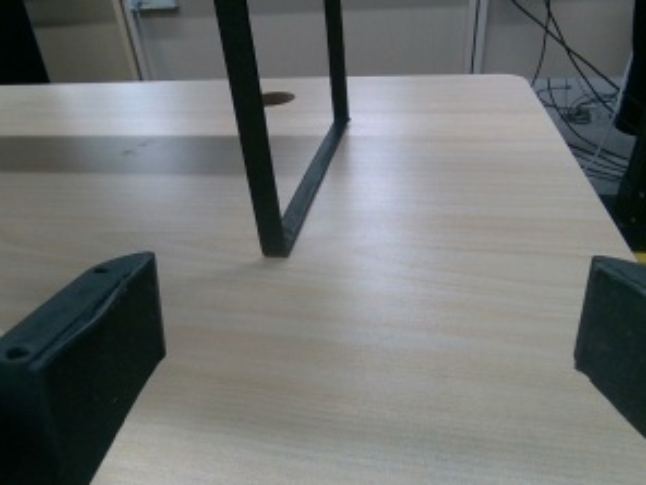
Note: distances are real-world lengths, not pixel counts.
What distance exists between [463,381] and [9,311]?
0.845 feet

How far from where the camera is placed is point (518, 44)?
1.481 meters

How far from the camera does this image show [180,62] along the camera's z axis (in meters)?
1.665

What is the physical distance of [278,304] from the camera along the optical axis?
269mm

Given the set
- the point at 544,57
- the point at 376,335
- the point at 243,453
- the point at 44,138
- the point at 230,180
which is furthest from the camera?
the point at 544,57

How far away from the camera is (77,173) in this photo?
1.474 ft

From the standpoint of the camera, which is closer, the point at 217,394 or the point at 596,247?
the point at 217,394

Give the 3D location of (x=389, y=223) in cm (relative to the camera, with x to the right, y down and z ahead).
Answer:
(4.7, -1.3, 33.5)

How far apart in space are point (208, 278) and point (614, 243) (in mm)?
255

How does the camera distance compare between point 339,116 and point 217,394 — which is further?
point 339,116

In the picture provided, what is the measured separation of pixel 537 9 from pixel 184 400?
5.258ft

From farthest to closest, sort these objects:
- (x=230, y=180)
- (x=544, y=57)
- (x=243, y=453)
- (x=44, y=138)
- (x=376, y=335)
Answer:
(x=544, y=57)
(x=44, y=138)
(x=230, y=180)
(x=376, y=335)
(x=243, y=453)

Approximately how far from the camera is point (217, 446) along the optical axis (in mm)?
193

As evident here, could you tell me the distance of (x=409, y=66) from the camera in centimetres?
157.3

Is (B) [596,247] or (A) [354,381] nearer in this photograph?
(A) [354,381]

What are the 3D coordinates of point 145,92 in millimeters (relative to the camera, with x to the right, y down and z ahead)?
(-257, -216, 681)

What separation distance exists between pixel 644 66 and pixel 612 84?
9.16 inches

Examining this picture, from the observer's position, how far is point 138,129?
0.549m

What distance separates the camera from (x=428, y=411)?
0.202 metres

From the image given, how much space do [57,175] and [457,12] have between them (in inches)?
54.47

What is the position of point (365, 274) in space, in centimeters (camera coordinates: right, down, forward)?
(2.6, 1.9, 28.7)

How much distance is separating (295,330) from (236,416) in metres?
0.057

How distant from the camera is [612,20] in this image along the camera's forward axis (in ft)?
4.557
